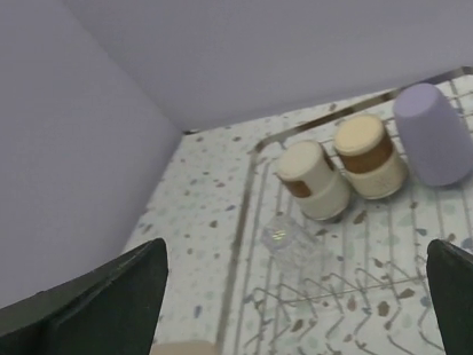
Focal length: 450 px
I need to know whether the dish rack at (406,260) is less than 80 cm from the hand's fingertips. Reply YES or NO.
YES
